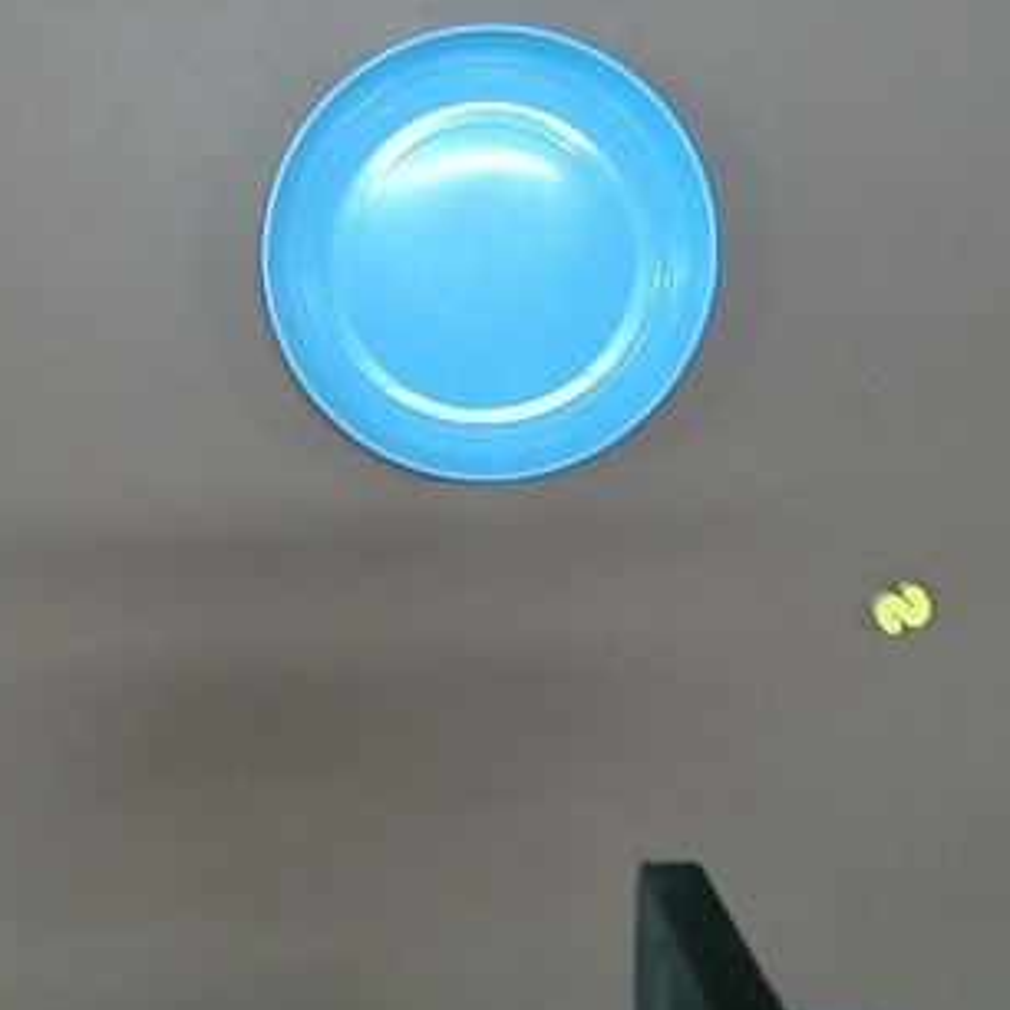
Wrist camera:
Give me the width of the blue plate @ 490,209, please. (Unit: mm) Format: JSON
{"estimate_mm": 195}

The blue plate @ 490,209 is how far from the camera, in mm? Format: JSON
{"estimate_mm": 569}

